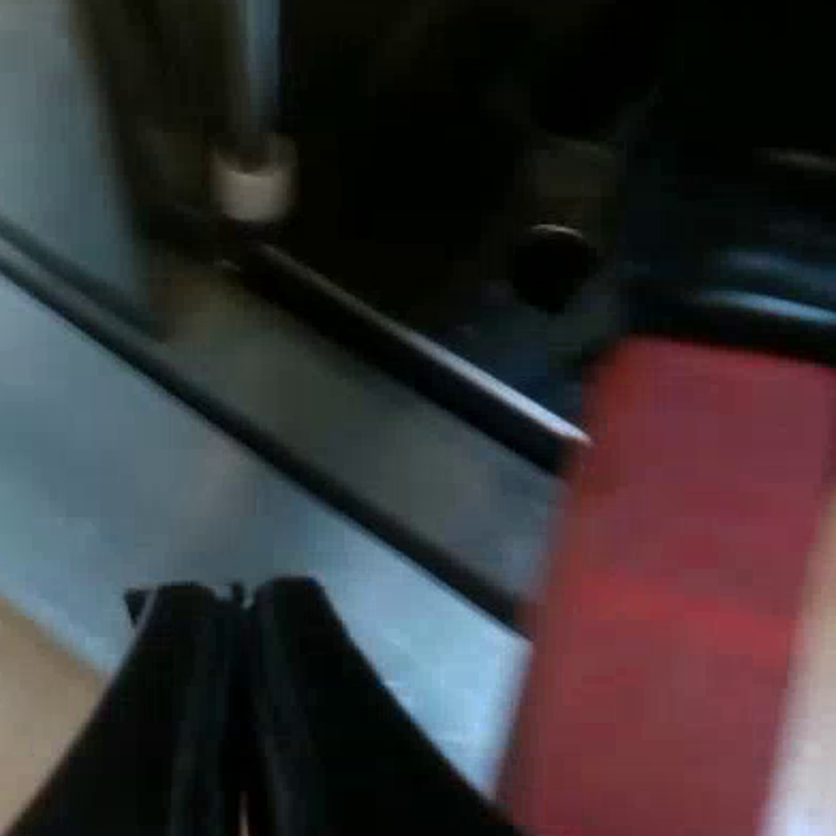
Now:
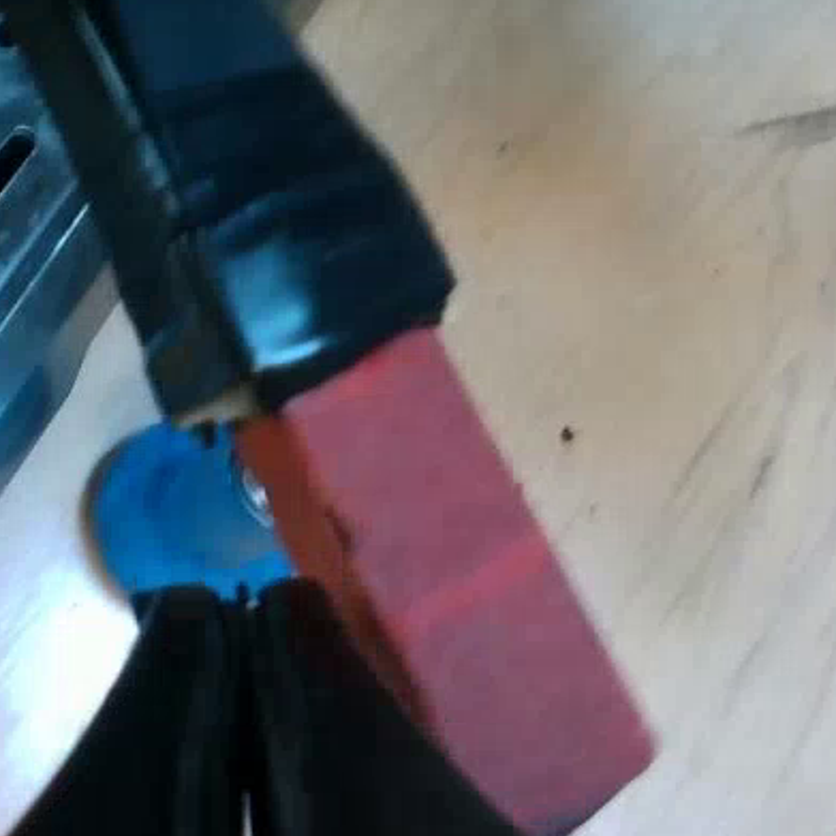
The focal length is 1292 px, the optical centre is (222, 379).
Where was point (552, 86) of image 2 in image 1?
out of view
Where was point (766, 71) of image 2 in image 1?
out of view
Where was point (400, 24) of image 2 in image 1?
out of view
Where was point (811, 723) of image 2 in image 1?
out of view
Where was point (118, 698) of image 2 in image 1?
on the gripper
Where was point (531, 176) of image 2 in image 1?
out of view
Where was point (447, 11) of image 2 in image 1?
out of view
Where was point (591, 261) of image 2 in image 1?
out of view
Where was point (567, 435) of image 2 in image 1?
out of view
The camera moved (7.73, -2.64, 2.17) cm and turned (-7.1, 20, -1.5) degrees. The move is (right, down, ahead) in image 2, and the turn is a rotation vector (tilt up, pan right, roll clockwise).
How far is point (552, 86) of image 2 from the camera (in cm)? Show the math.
Match in image 1: out of view, so can't triangulate
Estimated depth ≈ 38.0 cm
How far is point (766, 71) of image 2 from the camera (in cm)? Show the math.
Match in image 1: out of view, so can't triangulate
Estimated depth ≈ 40.7 cm
